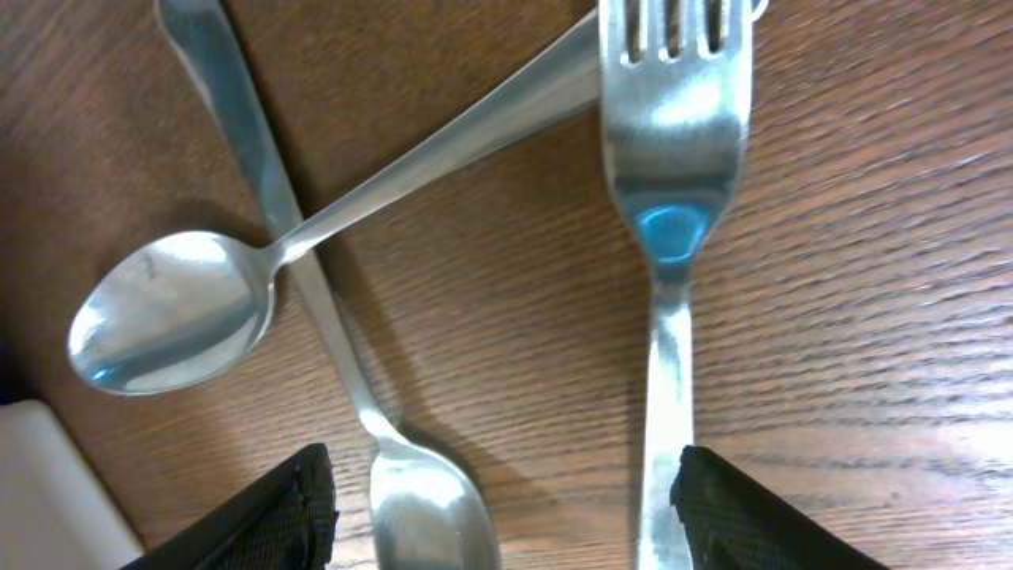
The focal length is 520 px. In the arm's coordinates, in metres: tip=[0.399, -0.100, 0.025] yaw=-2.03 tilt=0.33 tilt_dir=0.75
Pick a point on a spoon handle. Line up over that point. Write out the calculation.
Spoon handle: pixel (230, 92)
Spot straight below the gripper: (545, 384)
Offset right in the picture ~ -0.082 m
Offset up in the picture ~ 0.068 m
Picture right, in the arm's axes = (cos(yaw), sin(yaw)) = (cos(-2.03), sin(-2.03)) = (-0.443, -0.896)
Picture up, in the arm's axes = (-sin(yaw), cos(yaw)) = (0.896, -0.443)
Move = offset right * picture right + offset up * picture up = -0.082 * (-0.443, -0.896) + 0.068 * (0.896, -0.443) = (0.097, 0.043) m
New position = tip + move = (0.399, -0.100) + (0.097, 0.043) = (0.496, -0.057) m
Length of the move = sqrt(0.097**2 + 0.043**2) = 0.106 m
Lined up before the move (within 0.02 m)? 0.106 >= 0.02, so no
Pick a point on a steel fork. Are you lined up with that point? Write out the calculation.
Steel fork: pixel (676, 92)
Spot straight below the gripper: (545, 384)
Offset right in the picture ~ 0.024 m
Offset up in the picture ~ 0.067 m
Picture right, in the arm's axes = (cos(yaw), sin(yaw)) = (cos(-2.03), sin(-2.03)) = (-0.443, -0.896)
Picture up, in the arm's axes = (-sin(yaw), cos(yaw)) = (0.896, -0.443)
Move = offset right * picture right + offset up * picture up = 0.024 * (-0.443, -0.896) + 0.067 * (0.896, -0.443) = (0.049, -0.051) m
New position = tip + move = (0.399, -0.100) + (0.049, -0.051) = (0.448, -0.151) m
Length of the move = sqrt(0.049**2 + (-0.051)**2) = 0.071 m
Lined up (within 0.02 m)? 0.071 >= 0.02, so no
